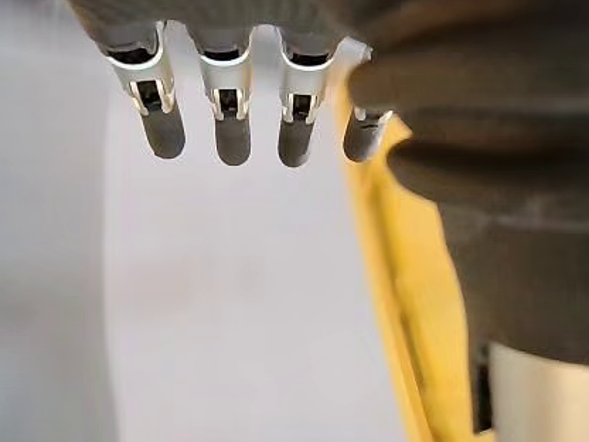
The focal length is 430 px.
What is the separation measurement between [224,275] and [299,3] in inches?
19.49

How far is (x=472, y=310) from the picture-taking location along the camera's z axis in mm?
72

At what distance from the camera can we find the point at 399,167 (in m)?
0.07

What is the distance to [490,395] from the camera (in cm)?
7.3

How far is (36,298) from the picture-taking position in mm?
470

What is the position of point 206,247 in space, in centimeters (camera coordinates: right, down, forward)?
(-11.7, 3.5, 55.7)

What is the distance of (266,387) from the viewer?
20.74 inches

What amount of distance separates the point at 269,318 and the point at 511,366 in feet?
1.59

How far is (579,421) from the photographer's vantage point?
8.3cm

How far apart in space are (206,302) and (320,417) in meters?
0.20

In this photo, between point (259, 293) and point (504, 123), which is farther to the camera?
point (259, 293)

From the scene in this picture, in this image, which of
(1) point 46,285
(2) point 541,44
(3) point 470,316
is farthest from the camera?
(1) point 46,285

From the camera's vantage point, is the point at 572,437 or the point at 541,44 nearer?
the point at 541,44

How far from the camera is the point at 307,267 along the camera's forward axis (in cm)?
59.6

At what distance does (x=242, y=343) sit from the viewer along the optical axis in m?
0.53

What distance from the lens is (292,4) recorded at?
0.08 metres

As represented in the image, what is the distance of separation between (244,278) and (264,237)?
0.211 feet

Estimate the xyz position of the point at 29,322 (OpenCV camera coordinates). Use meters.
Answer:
(-0.293, 0.112, 0.460)

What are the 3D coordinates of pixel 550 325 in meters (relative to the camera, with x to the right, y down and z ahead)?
(0.046, 0.019, 0.079)

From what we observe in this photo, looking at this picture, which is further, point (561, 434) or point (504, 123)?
point (561, 434)

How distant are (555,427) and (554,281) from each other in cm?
3.2

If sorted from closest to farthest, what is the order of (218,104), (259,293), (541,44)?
1. (541,44)
2. (218,104)
3. (259,293)
